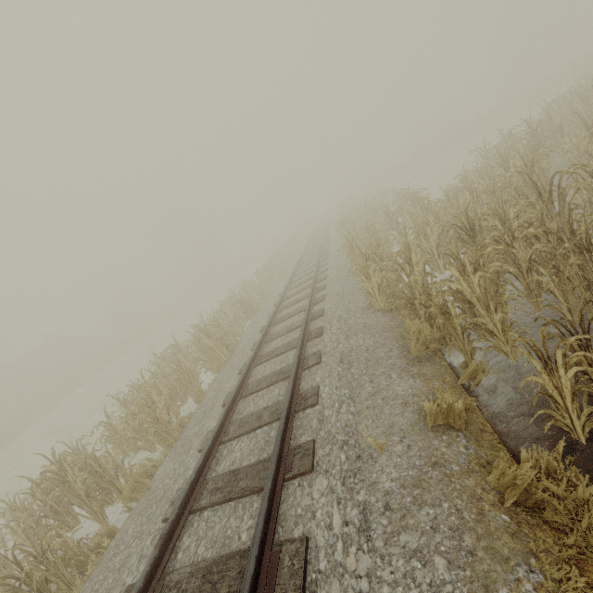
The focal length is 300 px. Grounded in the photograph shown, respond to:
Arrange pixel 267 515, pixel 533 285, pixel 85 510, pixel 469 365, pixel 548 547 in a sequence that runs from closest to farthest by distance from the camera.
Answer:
pixel 548 547 → pixel 267 515 → pixel 469 365 → pixel 533 285 → pixel 85 510

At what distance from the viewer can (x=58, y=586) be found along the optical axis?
471cm

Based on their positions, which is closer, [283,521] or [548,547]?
[548,547]

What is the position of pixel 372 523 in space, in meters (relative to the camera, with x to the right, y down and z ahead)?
(0.73, 2.21, 2.88)

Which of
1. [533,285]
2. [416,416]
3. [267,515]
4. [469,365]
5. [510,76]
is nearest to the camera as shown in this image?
[267,515]

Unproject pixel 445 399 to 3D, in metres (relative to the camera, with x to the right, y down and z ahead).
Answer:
(1.76, 1.22, 3.51)

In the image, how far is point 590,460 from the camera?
2859mm

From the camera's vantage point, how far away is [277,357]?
24.3 ft

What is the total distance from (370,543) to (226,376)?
643 centimetres

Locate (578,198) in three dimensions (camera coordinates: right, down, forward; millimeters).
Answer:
(5683, -1969, 5973)

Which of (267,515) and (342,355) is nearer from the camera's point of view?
(267,515)

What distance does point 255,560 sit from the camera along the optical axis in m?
2.78

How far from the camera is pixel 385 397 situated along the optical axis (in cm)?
431

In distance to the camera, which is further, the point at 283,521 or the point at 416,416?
the point at 416,416

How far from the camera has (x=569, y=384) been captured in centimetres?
274

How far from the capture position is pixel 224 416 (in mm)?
5691

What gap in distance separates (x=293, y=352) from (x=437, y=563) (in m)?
4.98

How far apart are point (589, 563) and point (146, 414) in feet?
25.7

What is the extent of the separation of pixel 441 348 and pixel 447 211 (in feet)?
18.6

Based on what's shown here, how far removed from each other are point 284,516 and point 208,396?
5.21m

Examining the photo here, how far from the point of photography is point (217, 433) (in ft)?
17.4
